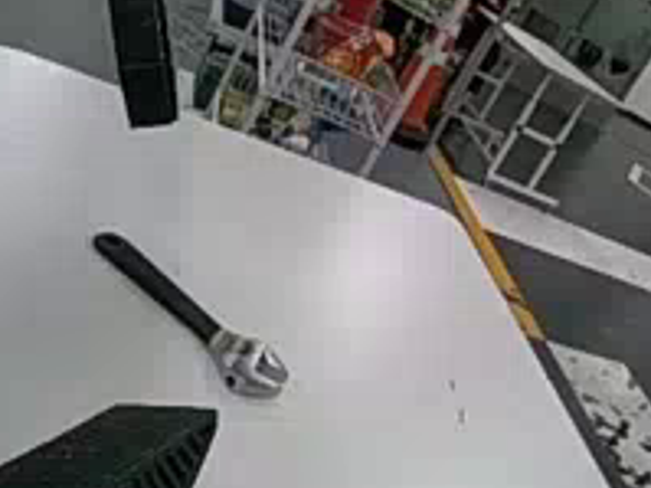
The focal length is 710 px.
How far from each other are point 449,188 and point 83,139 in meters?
2.842

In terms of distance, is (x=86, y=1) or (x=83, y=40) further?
(x=86, y=1)

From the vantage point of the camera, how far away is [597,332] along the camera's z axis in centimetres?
275.8

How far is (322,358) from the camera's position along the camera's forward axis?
0.593 metres

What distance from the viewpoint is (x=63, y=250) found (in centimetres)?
57.5

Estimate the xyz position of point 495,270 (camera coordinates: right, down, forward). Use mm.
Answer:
(693, 109, 2842)

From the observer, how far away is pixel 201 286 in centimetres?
60.8

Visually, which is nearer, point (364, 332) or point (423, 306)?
point (364, 332)

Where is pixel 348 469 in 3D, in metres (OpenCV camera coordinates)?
(0.018, 0.153, 0.502)

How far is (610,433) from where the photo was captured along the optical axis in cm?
215.5

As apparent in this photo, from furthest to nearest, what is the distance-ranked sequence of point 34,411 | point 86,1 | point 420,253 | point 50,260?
point 86,1, point 420,253, point 50,260, point 34,411

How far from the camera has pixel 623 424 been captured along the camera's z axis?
2.249m

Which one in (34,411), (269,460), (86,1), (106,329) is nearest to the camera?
(34,411)

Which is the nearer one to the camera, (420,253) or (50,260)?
(50,260)

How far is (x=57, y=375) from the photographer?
47.2 cm

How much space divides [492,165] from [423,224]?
2.938m

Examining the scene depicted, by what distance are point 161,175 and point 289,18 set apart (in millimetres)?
1252

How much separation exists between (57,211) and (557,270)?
9.355 feet

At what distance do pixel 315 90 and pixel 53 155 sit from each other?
87.2 centimetres

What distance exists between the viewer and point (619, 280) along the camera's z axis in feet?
11.260

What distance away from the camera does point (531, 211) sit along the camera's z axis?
145.35 inches

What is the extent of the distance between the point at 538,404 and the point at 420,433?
16.7 centimetres

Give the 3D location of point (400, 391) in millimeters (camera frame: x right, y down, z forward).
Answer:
(64, 122, 600)
